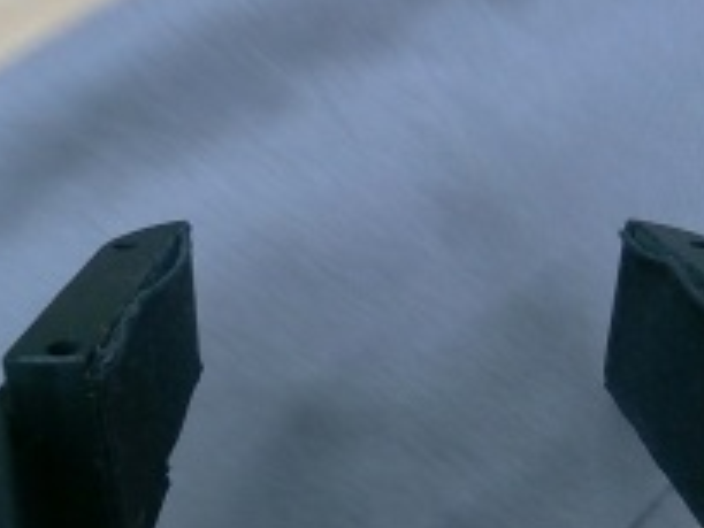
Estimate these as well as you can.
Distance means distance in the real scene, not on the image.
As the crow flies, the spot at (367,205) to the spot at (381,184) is 0.2 in.
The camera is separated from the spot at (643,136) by 5.7 in.
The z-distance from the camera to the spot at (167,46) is 6.0 in.
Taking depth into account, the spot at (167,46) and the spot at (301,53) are 1.1 in apart.
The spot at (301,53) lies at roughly 6.1 in from the camera.
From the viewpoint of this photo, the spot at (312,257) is 5.3 in away.
